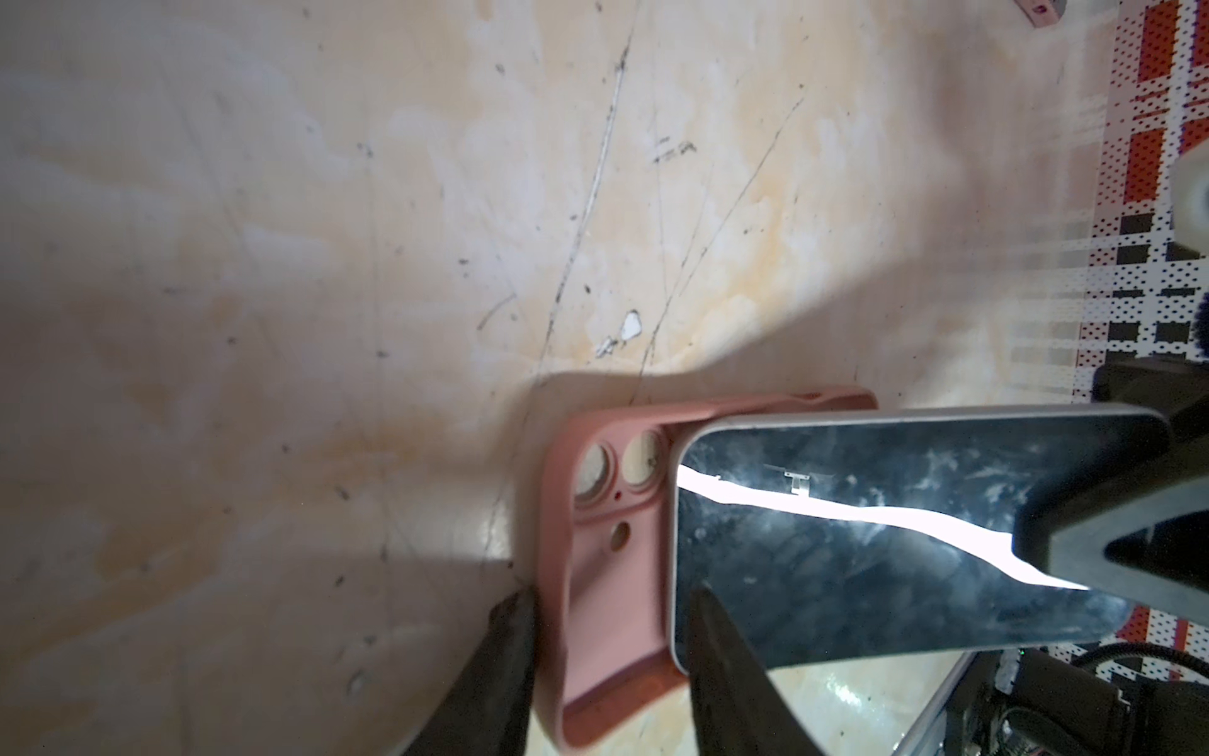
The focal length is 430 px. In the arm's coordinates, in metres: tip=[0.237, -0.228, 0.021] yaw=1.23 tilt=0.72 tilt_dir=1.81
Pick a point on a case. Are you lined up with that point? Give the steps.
Case: at (589, 589)
Going straight down, the gripper lands at: (582, 595)
Offset right in the image ≈ 0.002 m
Offset up in the image ≈ 0.001 m
Image right, in the arm's axes = (cos(yaw), sin(yaw)) = (cos(1.23), sin(1.23)) = (0.334, 0.942)
Image up, in the arm's axes = (-sin(yaw), cos(yaw)) = (-0.942, 0.334)
Move = offset right * image right + offset up * image up = 0.002 * (0.334, 0.942) + 0.001 * (-0.942, 0.334) = (0.000, 0.002) m
New position = tip + move = (0.237, -0.228) + (0.000, 0.002) = (0.237, -0.226) m
Length of the move = sqrt(0.000^2 + 0.002^2) = 0.002 m
Lined up (within 0.02 m)? 0.002 < 0.02, so yes
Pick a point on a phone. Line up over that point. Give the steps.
Phone: at (851, 523)
Going straight down, the gripper lands at: (582, 595)
Offset right in the image ≈ 0.069 m
Offset up in the image ≈ 0.010 m
Image right, in the arm's axes = (cos(yaw), sin(yaw)) = (cos(1.23), sin(1.23)) = (0.334, 0.942)
Image up, in the arm's axes = (-sin(yaw), cos(yaw)) = (-0.942, 0.334)
Move = offset right * image right + offset up * image up = 0.069 * (0.334, 0.942) + 0.010 * (-0.942, 0.334) = (0.014, 0.068) m
New position = tip + move = (0.237, -0.228) + (0.014, 0.068) = (0.251, -0.160) m
Length of the move = sqrt(0.014^2 + 0.068^2) = 0.069 m
Lined up before moving (within 0.02 m)? 0.069 >= 0.02, so no
